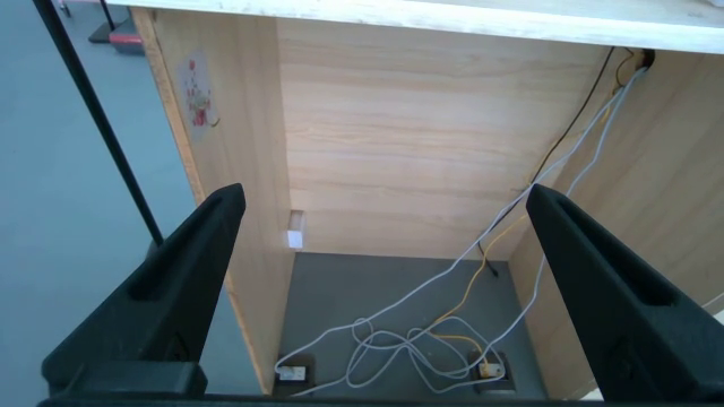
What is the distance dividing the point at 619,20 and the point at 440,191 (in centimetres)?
79.4

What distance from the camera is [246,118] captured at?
58.4 cm

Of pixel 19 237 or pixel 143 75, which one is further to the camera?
pixel 143 75

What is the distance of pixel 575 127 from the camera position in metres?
0.898

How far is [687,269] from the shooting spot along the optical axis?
0.670 metres

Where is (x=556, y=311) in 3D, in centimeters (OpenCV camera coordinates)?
(52.2, 25.0, 102.7)

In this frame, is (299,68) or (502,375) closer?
(299,68)

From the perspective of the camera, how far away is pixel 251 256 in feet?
2.226

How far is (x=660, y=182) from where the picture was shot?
725 mm

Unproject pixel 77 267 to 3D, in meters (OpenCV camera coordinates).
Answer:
(-0.855, 0.152, 1.186)

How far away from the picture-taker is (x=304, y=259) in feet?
4.026

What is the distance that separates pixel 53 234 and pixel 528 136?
145.2 centimetres

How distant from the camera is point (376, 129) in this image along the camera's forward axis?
3.026ft

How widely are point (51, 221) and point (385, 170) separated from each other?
3.691 ft

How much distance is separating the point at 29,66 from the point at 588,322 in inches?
94.18

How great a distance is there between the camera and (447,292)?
1197 millimetres

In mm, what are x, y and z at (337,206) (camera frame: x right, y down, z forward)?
(-61, -28, 1103)

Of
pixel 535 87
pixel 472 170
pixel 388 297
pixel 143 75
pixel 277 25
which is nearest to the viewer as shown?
pixel 277 25

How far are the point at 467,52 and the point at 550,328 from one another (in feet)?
2.449

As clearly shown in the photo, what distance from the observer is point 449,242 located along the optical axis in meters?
1.230

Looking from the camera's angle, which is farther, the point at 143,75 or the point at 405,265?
the point at 143,75

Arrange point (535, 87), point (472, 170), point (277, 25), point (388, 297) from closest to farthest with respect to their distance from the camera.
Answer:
point (277, 25) < point (535, 87) < point (472, 170) < point (388, 297)

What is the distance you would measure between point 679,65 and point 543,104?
23.9cm
